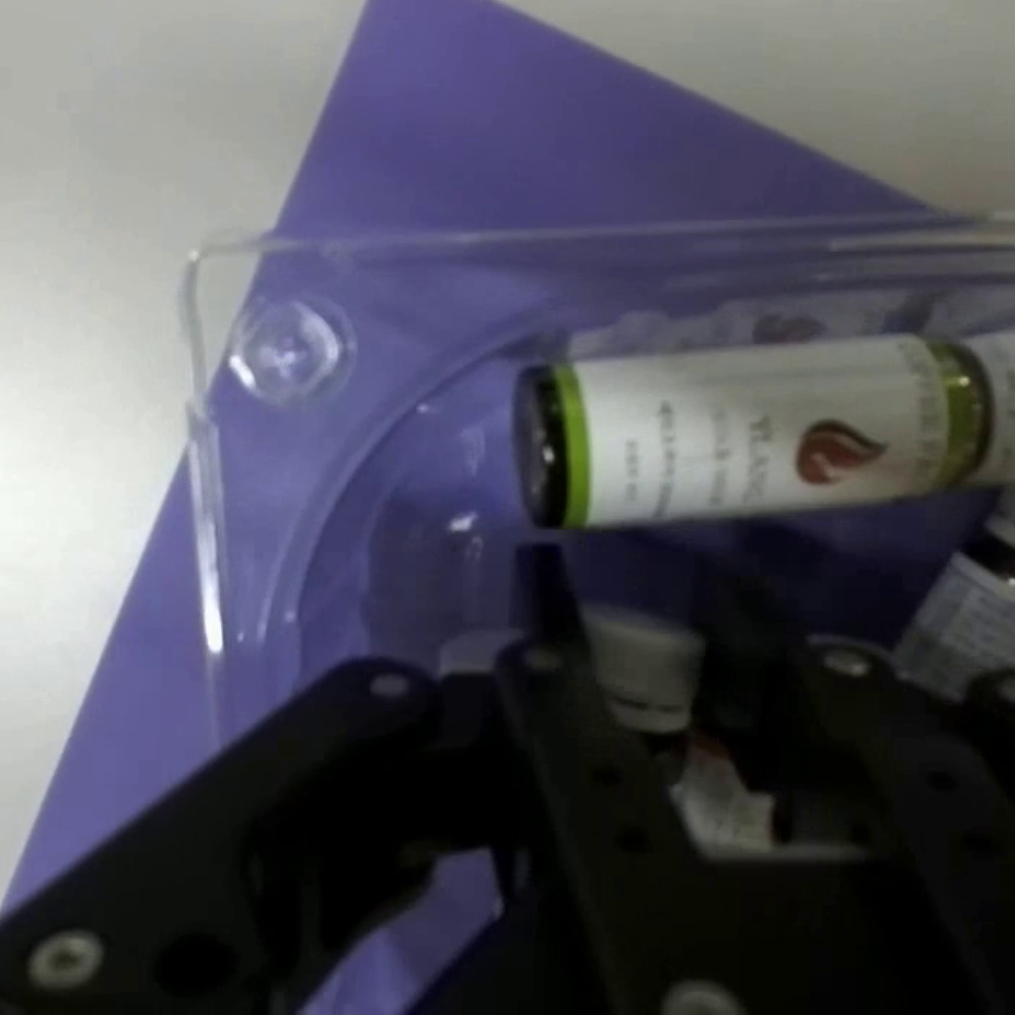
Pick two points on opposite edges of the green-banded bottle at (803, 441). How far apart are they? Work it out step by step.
Actual size ≈ 2.4 cm
Endpoints: (795, 344), (809, 509)
Size in the image = √((809 - 795)² + (509 - 344)²) = 166 px
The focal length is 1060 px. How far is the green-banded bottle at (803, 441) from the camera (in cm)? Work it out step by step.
Depth = focal length × actual size / size in the image = 1060 × 2.4 / 166 = 15.3 cm
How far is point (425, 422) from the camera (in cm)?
18.2
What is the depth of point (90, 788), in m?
0.19
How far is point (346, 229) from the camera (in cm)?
18.5
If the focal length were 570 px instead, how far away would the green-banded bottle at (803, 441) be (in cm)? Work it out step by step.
Depth = focal length × actual size / size in the image = 570 × 2.4 / 166 = 8.2 cm
